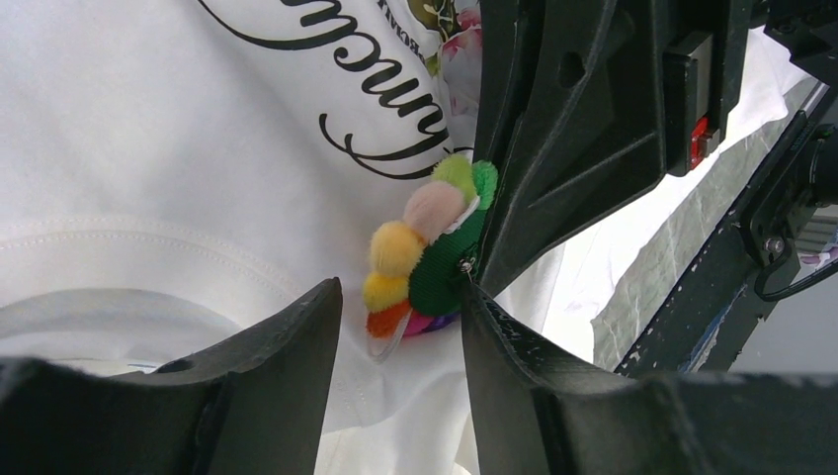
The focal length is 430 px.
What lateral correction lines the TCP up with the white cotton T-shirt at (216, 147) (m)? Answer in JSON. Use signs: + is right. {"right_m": -0.07}
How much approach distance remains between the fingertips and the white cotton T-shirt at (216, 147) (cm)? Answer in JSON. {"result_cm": 5}
